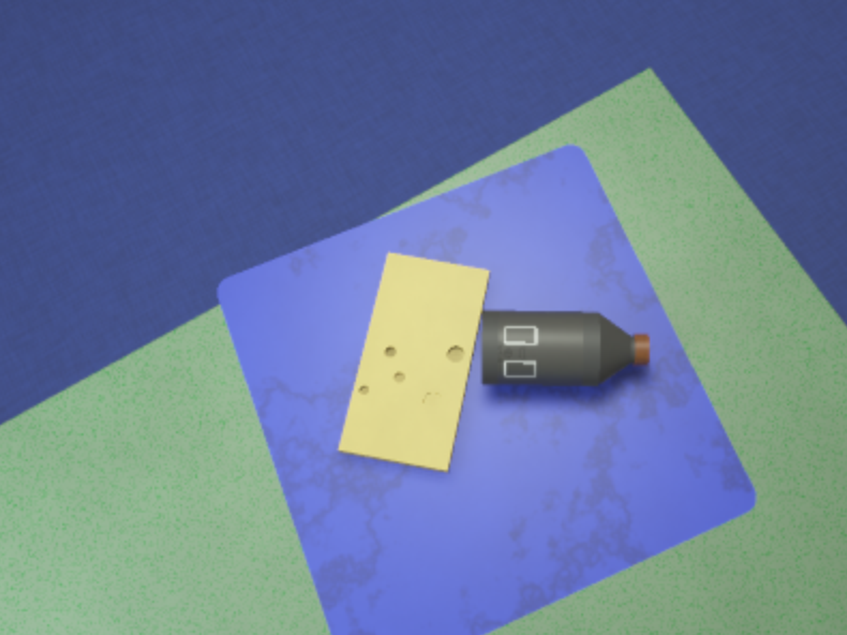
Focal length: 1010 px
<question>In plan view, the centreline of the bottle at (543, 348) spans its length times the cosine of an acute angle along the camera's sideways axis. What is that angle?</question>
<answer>Approximately 3 degrees</answer>
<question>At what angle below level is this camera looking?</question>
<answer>Approximately 73 degrees</answer>
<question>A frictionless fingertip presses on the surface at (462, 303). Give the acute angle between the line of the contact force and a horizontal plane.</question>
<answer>Approximately 90 degrees</answer>
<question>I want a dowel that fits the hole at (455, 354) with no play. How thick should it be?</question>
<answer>Approximately 16 millimeters</answer>
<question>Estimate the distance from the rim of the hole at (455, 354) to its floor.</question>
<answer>Approximately 11 millimeters</answer>
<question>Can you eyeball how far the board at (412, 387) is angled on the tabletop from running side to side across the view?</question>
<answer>Approximately 78 degrees</answer>
